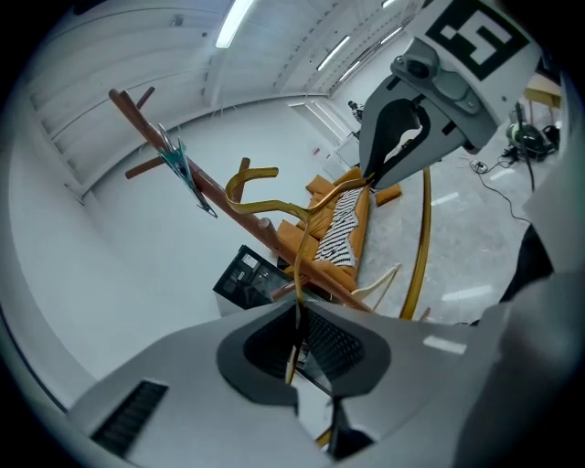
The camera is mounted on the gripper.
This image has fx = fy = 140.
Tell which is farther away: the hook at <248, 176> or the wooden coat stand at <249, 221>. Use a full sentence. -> Between the hook at <248, 176> and the wooden coat stand at <249, 221>, the greater distance from the camera belongs to the wooden coat stand.
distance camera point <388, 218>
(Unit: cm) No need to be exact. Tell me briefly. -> From the lens, point <388, 218> is about 143 cm away.
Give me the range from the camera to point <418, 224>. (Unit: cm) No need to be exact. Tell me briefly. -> Point <418, 224> appears at a camera distance of 107 cm.
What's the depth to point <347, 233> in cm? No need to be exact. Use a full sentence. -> From the viewpoint of this photo, point <347, 233> is 133 cm away.
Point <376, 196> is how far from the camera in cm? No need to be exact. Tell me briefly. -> Point <376, 196> is at a depth of 184 cm.
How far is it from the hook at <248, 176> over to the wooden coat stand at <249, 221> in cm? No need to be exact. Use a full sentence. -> The straight-line distance between the hook at <248, 176> and the wooden coat stand at <249, 221> is 12 cm.
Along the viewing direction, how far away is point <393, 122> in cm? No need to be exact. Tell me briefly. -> The depth of point <393, 122> is 10 cm.
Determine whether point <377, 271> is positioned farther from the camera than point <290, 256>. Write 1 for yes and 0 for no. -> 1
